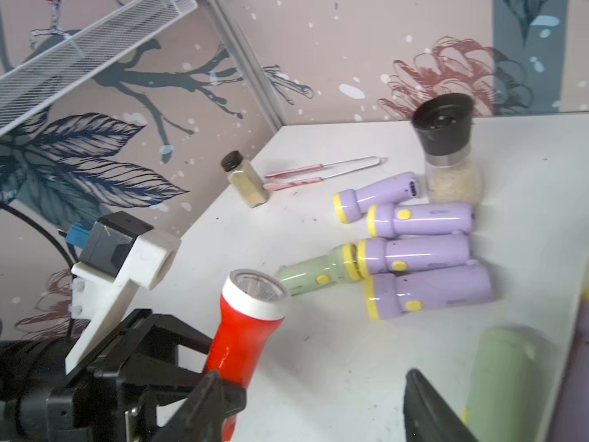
**Question:** Scanning the image column by column from right to left, which do you reach first, the red flashlight seen at (254, 302) or the lilac flashlight seen at (394, 189)?
**Answer:** the lilac flashlight

**Question:** If the robot turned its wrist camera as little as possible so that the lilac flashlight seen at (394, 189) just slipped out of view, would it turn left or right?
**Answer:** left

